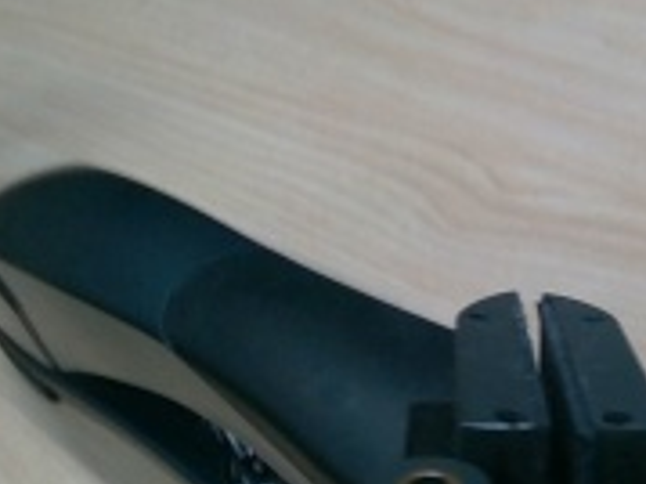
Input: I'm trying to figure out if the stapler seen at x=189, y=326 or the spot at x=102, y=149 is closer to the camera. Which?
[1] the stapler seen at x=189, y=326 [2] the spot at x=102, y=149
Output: 1
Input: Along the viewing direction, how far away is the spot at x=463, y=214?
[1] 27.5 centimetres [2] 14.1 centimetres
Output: 1
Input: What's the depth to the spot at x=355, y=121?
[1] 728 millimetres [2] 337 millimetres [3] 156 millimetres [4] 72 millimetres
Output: 2
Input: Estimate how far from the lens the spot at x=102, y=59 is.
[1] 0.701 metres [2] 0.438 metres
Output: 2
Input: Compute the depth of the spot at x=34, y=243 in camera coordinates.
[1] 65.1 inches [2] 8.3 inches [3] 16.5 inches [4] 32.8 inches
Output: 2
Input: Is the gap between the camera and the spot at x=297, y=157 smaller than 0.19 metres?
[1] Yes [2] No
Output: 2
